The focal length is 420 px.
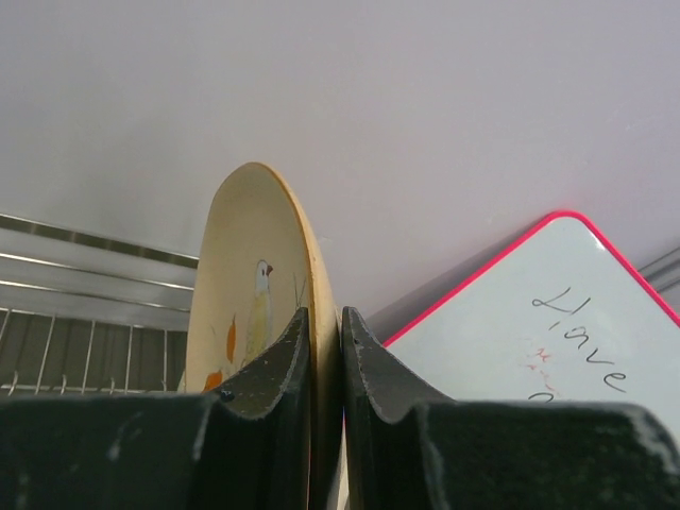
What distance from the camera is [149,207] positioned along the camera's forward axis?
293 mm

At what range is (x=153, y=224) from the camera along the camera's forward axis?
1.005 feet

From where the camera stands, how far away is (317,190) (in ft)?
1.023

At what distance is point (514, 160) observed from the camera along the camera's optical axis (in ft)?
1.071

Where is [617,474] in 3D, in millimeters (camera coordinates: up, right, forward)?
(-16, 21, 31)

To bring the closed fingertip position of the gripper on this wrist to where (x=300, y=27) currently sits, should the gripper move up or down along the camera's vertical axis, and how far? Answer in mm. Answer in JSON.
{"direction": "up", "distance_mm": 141}

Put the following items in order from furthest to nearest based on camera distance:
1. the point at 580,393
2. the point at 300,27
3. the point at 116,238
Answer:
1. the point at 580,393
2. the point at 116,238
3. the point at 300,27

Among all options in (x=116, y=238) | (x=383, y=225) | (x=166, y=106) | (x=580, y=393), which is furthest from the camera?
(x=580, y=393)

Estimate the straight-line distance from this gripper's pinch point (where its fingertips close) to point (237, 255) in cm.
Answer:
10.8

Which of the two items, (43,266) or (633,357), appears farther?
(633,357)

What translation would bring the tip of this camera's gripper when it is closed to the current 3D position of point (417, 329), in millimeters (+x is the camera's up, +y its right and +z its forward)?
(-57, 87, 299)

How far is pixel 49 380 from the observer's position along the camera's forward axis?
1.063ft

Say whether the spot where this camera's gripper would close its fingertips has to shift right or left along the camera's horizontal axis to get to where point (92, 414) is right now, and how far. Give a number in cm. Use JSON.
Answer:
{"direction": "left", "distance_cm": 1.6}

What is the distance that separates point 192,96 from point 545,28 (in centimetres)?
20.9

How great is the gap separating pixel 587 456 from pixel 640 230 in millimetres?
512

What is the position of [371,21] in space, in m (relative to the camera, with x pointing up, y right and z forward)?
(0.127, 0.017, 0.221)

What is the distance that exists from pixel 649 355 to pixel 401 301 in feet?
0.789

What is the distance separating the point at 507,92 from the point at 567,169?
112 mm

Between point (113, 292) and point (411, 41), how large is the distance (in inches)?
11.86

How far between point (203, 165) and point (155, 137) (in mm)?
34

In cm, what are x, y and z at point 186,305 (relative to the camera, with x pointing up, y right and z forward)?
(-4.3, -14.2, 38.5)

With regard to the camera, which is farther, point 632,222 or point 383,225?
point 632,222

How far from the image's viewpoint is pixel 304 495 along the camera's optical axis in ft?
0.237

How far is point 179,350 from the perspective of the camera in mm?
403

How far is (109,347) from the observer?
36.5 centimetres

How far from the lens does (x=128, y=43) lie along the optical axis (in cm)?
20.7

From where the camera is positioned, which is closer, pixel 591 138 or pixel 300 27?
pixel 300 27
